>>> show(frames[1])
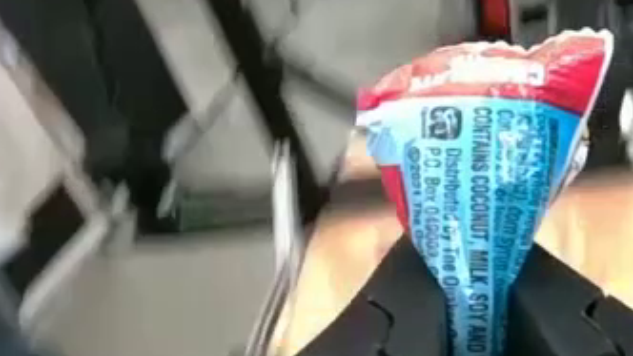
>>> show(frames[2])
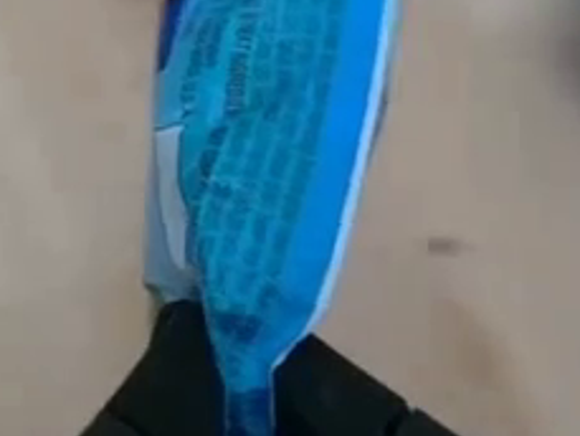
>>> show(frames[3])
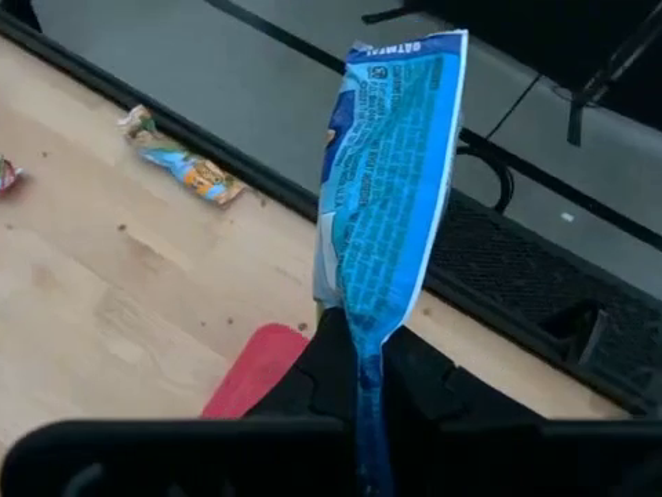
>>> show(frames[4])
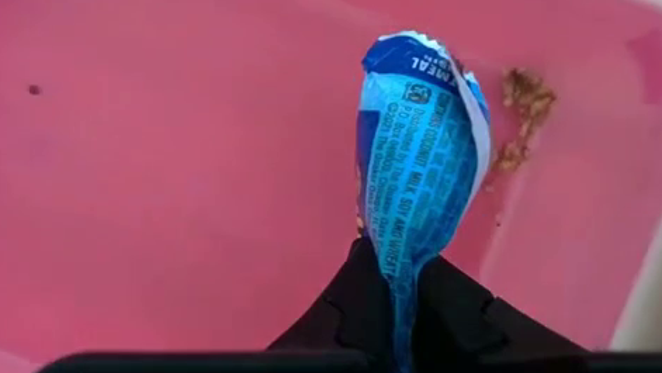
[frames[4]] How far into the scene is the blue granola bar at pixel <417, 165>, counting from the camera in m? 0.08
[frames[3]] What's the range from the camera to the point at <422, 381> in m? 0.07
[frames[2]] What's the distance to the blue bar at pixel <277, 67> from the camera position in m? 0.10
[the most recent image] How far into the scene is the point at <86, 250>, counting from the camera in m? 0.17
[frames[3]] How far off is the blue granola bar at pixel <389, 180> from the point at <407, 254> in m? 0.02
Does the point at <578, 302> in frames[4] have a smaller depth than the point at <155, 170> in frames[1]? Yes
